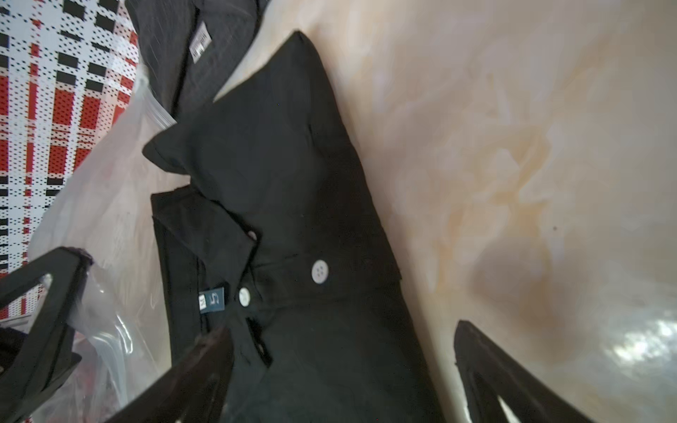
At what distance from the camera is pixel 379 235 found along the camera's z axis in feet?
0.41

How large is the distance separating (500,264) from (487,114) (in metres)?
0.06

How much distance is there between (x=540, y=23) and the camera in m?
0.10

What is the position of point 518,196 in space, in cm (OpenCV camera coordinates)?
(7.5, -0.5, 10.0)

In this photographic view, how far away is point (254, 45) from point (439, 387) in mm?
261

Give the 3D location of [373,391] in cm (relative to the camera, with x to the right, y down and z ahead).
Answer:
(1.6, 8.3, 11.5)

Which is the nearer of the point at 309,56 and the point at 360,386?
the point at 360,386

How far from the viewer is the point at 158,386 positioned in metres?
0.07

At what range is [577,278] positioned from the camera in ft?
0.29

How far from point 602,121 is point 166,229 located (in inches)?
11.34

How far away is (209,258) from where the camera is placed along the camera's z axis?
191 mm

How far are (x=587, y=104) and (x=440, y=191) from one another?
5.9 centimetres

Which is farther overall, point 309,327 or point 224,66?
point 224,66

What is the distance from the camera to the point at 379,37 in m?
0.14

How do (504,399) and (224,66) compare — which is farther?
(224,66)

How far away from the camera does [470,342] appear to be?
0.294 feet

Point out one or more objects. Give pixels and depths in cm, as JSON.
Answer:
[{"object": "black shirt", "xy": [293, 183], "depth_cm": 14.7}]

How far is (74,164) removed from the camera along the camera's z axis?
496mm
